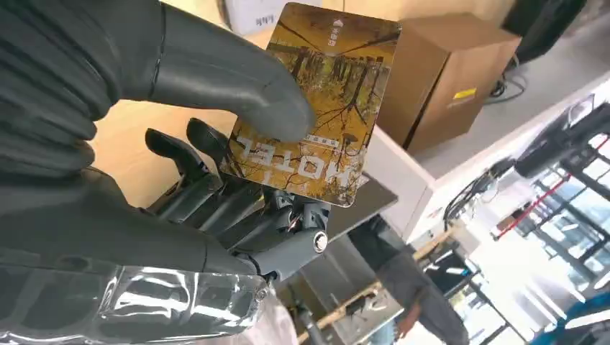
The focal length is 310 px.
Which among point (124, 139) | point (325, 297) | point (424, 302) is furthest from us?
point (325, 297)

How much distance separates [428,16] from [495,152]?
28.3 centimetres

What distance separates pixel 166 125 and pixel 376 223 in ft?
7.191

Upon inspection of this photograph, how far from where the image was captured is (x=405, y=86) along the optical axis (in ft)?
1.880

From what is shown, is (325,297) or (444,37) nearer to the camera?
(444,37)

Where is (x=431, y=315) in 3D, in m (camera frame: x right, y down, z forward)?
(0.799, 0.893, 1.964)

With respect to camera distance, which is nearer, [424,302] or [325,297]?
[424,302]

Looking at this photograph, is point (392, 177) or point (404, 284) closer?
point (392, 177)

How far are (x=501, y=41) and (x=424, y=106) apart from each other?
178 mm

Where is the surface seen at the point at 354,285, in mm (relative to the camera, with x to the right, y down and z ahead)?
(440, 1000, 2800)

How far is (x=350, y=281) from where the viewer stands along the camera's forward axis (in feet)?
9.267

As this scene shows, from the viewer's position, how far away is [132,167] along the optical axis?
466mm

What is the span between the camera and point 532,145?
0.632 meters

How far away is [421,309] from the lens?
202.4 cm

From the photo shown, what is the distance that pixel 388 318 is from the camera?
2.736 metres

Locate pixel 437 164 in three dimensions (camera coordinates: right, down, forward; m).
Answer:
(0.285, -0.023, 0.669)

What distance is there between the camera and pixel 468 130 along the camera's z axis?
736mm

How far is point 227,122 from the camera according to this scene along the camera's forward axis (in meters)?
0.505

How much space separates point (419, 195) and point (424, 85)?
0.193m

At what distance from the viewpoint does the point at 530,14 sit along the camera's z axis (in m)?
0.710

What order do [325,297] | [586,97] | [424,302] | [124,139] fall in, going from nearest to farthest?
[124,139] → [586,97] → [424,302] → [325,297]

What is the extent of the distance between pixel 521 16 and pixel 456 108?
33.3cm

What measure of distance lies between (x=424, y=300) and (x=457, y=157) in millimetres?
1641
